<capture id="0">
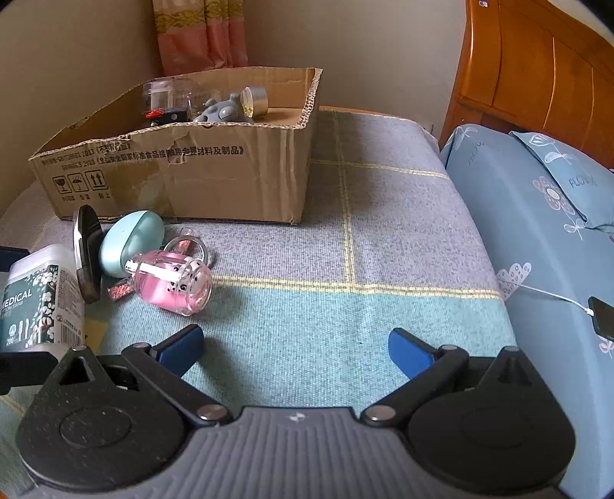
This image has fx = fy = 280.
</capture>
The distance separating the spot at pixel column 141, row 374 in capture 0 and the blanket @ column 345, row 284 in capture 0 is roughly 13.1 cm.
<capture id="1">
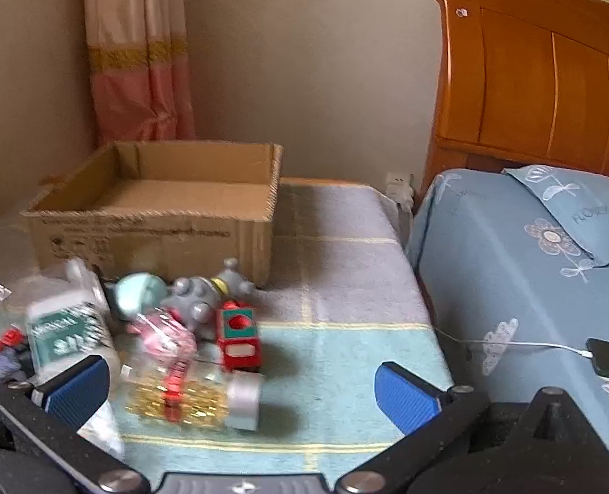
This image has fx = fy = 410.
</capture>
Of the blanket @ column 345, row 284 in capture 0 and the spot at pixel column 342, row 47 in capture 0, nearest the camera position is the blanket @ column 345, row 284 in capture 0.
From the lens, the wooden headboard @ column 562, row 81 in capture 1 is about 97.3 cm away.
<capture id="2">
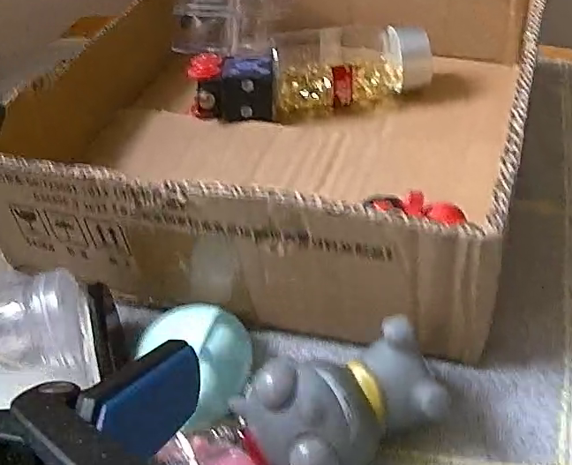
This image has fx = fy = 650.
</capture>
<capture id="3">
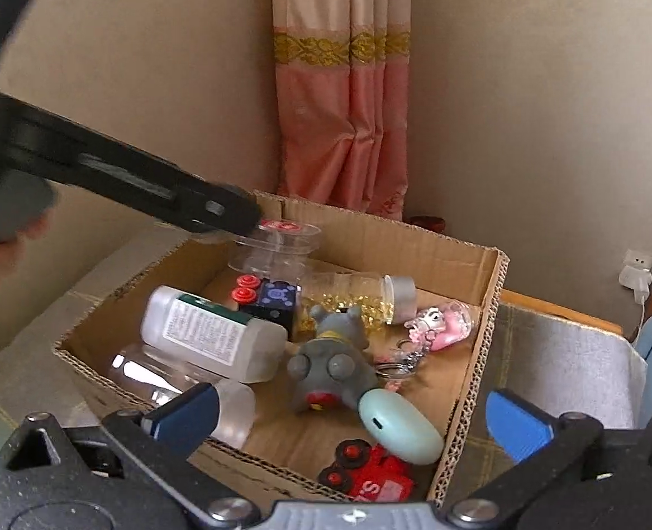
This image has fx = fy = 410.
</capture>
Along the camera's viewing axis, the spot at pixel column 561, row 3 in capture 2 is 98.4 cm out.
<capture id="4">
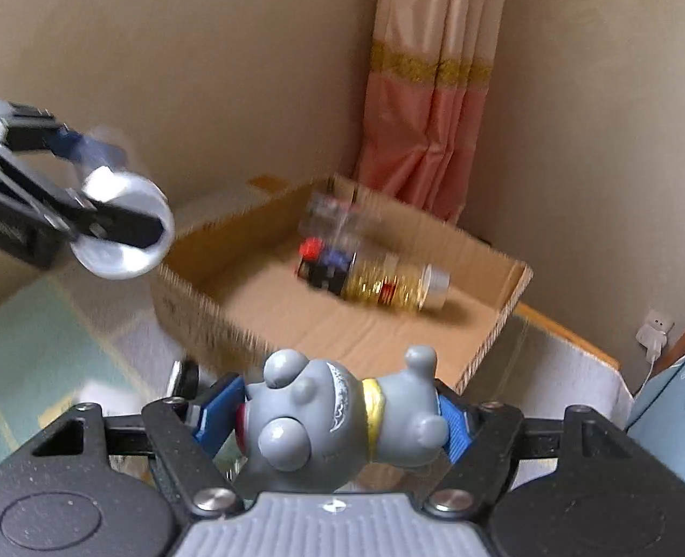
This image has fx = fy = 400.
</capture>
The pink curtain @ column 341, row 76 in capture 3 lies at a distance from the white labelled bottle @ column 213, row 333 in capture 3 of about 52.4 cm.
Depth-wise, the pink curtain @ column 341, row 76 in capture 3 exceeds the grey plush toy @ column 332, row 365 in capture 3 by 38.0 cm.
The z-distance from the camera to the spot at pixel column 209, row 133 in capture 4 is 54.1 cm.
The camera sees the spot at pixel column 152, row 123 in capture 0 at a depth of 25.8 cm.
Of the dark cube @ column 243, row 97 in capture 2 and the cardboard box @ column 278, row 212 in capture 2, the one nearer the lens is the cardboard box.
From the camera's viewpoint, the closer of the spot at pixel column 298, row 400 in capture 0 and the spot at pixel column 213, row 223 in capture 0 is the spot at pixel column 298, row 400 in capture 0.
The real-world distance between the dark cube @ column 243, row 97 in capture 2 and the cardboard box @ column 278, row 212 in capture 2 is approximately 15.1 cm.
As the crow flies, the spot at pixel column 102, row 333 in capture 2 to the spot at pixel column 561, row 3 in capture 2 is 99.4 cm.
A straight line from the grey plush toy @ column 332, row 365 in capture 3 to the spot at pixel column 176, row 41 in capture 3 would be 50.3 cm long.
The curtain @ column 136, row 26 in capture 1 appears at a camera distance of 71.7 cm.
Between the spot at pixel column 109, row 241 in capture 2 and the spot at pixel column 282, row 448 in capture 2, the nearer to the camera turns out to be the spot at pixel column 282, row 448 in capture 2.
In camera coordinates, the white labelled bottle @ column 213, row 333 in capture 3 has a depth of 24.3 cm.
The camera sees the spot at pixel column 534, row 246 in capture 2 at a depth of 30.6 cm.
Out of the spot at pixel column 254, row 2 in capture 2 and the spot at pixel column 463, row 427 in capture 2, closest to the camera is the spot at pixel column 463, row 427 in capture 2.
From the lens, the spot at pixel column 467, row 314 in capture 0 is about 15.9 cm away.
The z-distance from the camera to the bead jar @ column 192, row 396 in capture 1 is 23.8 cm.
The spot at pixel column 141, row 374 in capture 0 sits 7.0 cm from the camera.
